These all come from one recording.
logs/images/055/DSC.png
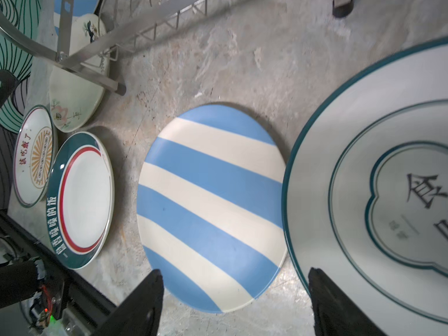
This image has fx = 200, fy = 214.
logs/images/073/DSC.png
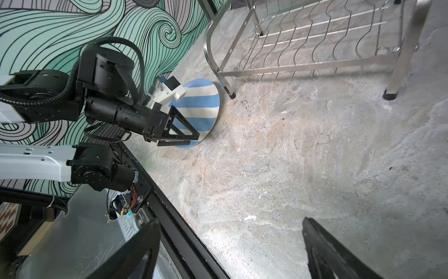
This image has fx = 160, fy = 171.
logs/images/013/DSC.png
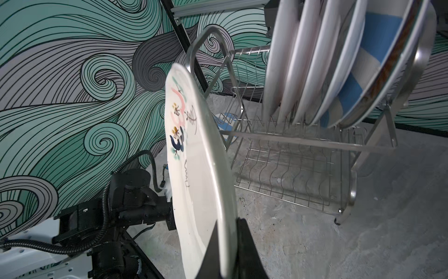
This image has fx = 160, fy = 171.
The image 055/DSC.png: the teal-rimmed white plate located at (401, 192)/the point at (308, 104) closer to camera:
teal-rimmed white plate located at (401, 192)
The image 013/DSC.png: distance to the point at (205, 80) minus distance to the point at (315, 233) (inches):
20.2
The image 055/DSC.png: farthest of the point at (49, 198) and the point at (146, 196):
point at (49, 198)
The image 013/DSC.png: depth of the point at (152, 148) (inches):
31.0
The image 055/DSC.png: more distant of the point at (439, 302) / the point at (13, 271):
point at (13, 271)
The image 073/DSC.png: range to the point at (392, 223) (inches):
7.4
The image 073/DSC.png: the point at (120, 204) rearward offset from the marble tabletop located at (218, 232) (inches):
6.2
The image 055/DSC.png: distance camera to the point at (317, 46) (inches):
6.8
